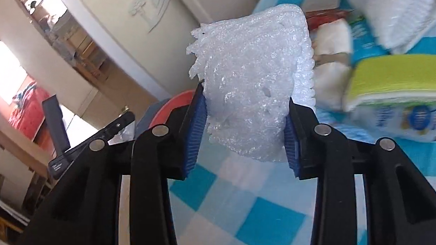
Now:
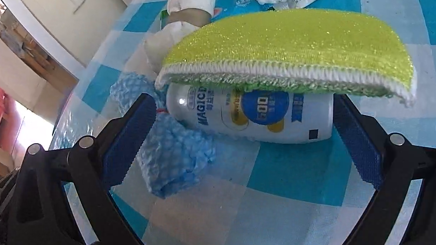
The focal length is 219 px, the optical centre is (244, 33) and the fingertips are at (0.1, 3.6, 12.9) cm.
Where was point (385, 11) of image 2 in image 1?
out of view
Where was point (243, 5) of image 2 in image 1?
[369, 48]
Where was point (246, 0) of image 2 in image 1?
[370, 44]
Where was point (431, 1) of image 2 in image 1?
out of view
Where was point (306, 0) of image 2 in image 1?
[410, 44]
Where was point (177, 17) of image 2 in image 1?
[330, 58]
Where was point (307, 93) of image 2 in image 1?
out of view
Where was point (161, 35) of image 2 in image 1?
[323, 73]
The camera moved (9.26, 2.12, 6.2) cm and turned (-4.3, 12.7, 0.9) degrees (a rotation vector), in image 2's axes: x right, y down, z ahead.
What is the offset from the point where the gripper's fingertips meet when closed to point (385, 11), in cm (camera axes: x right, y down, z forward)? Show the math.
Same point in image 1: out of view, so can't triangulate
Depth ~ 15.1 cm
Right of the camera ~ 11.4 cm
Down from the camera ~ -1.8 cm
Offset = (right, down, depth) - fingertips = (11.4, -1.8, 15.1) - (0.1, 3.6, 12.9) = (11.3, -5.4, 2.2) cm
Would closing now pinch that exact spot? no
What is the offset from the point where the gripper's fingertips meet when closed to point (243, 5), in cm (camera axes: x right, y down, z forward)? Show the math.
Same point in image 1: (369, 48)
Lens distortion: too large to triangulate
Depth ~ 19.0 cm
Right of the camera = (x - centre x) * depth / focal length = (243 - 244) * 19.0 / 219 = -0.1 cm
Down from the camera = (y - centre y) * depth / focal length = (5 - 33) * 19.0 / 219 = -2.4 cm
Offset = (right, down, depth) - fingertips = (-0.1, -2.4, 19.0) - (0.1, 3.6, 12.9) = (-0.2, -6.0, 6.1) cm
Would closing now pinch that exact spot? no
